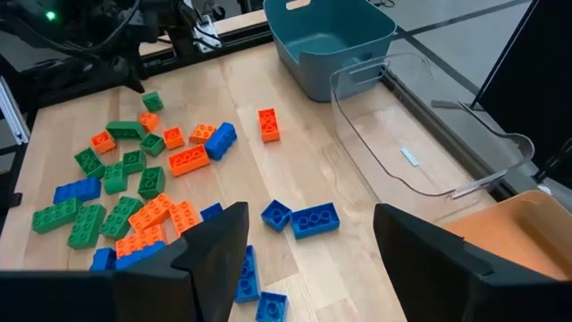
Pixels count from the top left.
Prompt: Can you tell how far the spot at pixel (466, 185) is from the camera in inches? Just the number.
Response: 12.6

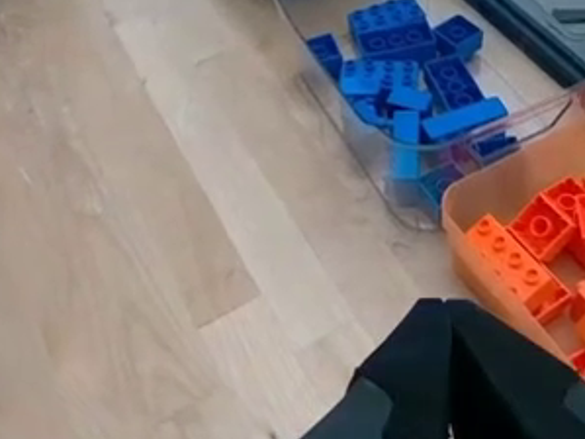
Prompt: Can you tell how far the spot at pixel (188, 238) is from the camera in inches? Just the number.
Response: 19.1

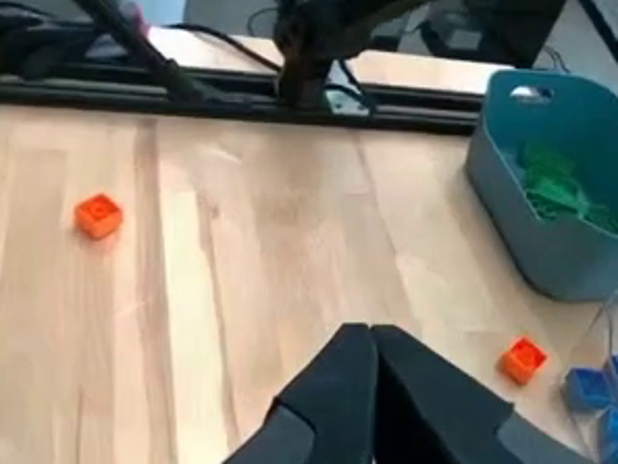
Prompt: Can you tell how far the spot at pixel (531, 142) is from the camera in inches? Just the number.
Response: 33.4

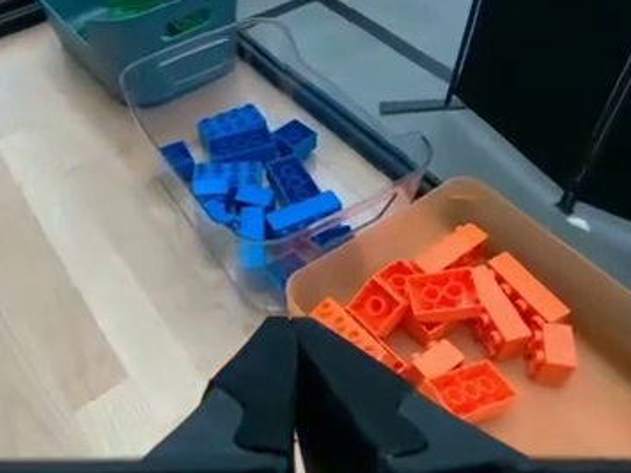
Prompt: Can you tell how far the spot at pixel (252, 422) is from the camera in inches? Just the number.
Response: 2.6

